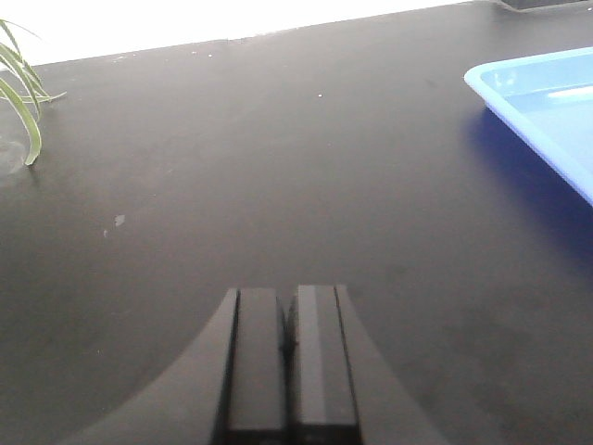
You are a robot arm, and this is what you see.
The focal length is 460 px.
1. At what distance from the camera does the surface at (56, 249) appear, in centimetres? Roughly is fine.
about 36 cm
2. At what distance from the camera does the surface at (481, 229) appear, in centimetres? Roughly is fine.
about 31 cm
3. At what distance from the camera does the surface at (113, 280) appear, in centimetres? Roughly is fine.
about 32 cm
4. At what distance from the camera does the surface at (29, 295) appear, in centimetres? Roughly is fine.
about 32 cm
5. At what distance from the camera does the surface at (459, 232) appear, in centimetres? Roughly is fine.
about 32 cm
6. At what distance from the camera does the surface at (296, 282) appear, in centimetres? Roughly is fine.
about 30 cm
